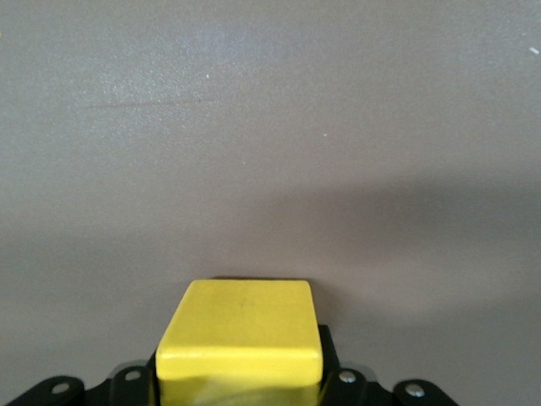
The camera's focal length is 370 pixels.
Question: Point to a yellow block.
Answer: 240,338

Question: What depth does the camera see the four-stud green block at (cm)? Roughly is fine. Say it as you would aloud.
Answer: not in view

